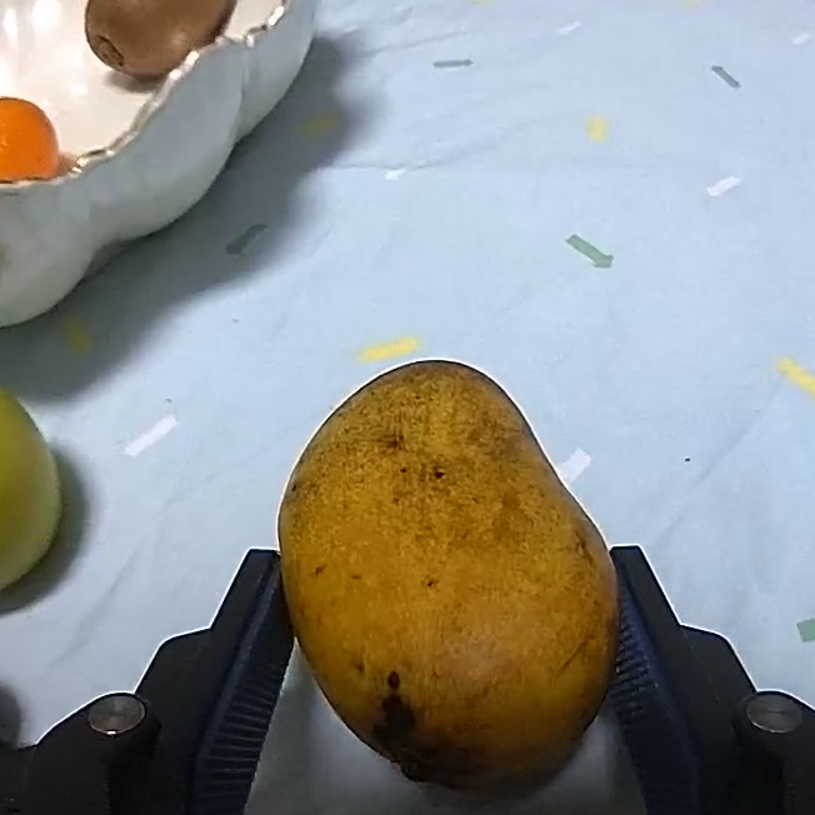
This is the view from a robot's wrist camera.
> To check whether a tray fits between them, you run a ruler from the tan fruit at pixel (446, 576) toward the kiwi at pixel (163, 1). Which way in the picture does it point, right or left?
left
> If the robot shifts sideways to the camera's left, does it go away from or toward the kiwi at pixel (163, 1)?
toward
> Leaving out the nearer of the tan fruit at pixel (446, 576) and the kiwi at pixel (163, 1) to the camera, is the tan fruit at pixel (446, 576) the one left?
no
